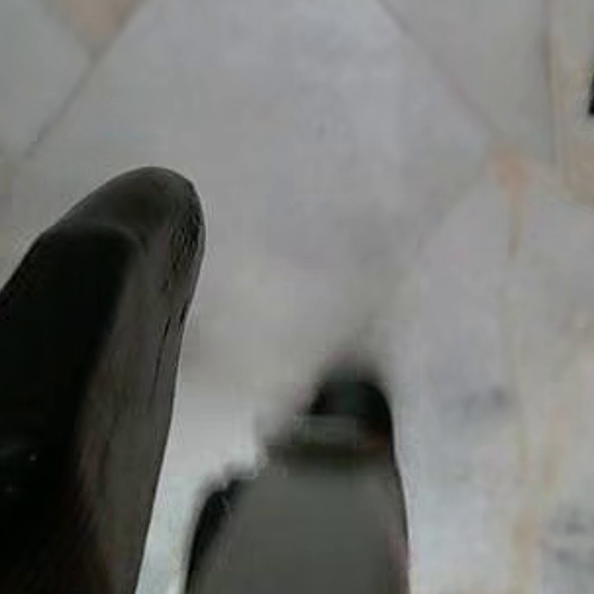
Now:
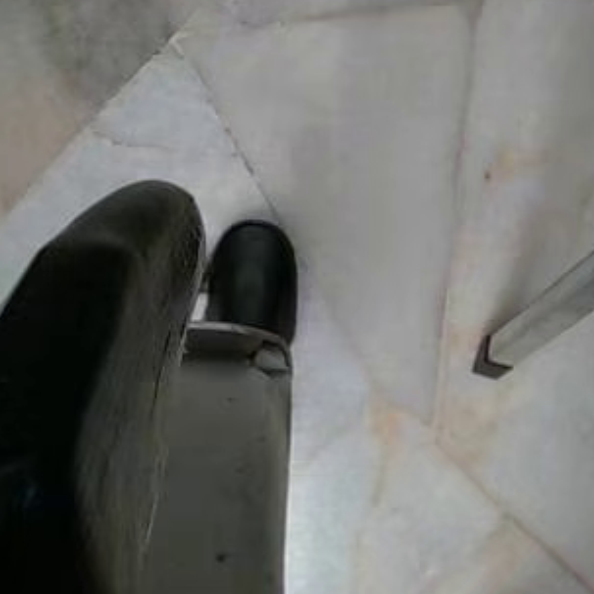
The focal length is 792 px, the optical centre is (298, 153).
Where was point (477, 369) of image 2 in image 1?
[593, 108]
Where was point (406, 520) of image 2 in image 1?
[550, 273]
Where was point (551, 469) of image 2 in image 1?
out of view
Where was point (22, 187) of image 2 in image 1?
[133, 5]
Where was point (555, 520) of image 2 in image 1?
out of view
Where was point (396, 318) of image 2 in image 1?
[504, 69]
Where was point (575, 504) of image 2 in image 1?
out of view
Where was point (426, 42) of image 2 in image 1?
out of view
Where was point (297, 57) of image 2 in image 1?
out of view
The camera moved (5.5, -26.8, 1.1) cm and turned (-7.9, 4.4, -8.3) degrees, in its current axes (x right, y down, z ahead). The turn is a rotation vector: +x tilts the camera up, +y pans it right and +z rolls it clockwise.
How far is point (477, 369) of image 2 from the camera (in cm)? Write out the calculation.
Same point in image 1: (593, 108)
Lens distortion: small
Without the rotation = (593, 108) rotated by (7.9, -4.4, 8.3) degrees = (540, 38)
Parallax in y = 38 - 369 = -331 px
Pixels from centre = 38 - 153 = -115 px
Depth = (focal length · move down - pixels from centre · move ahead) / parallax = (792 · (-26.8) - (-115) · 1.1) / (-331) = (-21225.6 - (-126.5)) / (-331) = -21099.1 / (-331) = 63.7 cm
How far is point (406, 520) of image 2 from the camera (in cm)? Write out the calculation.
Same point in image 1: (550, 273)
Lens distortion: small
Without the rotation = (550, 273) rotated by (7.9, -4.4, 8.3) degrees = (470, 191)
Parallax in y = 191 - 520 = -329 px
Pixels from centre = 191 - 153 = 38 px
Depth = (focal length · move down - pixels from centre · move ahead) / parallax = (792 · (-26.8) - 38 · 1.1) / (-329) = (-21225.6 - 41.8) / (-329) = -21267.4 / (-329) = 64.6 cm
